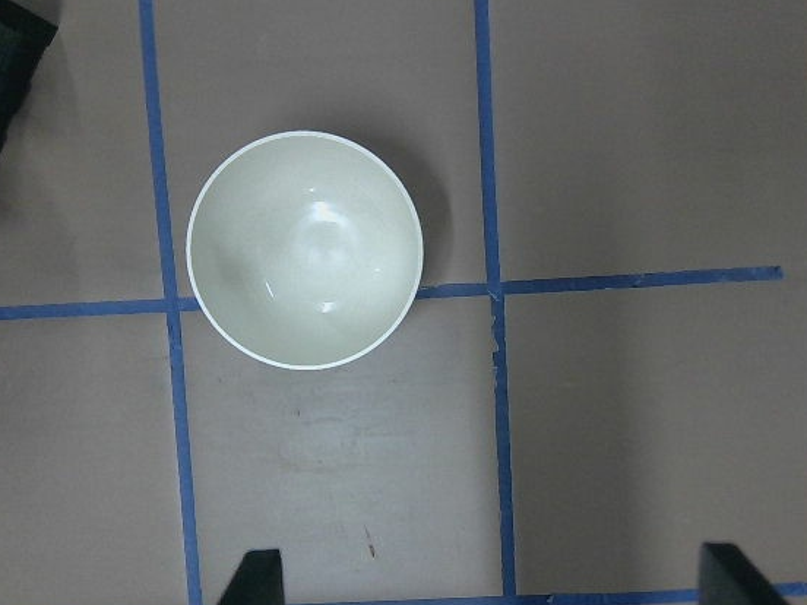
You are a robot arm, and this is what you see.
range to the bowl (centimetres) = 49.1
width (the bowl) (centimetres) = 15.1
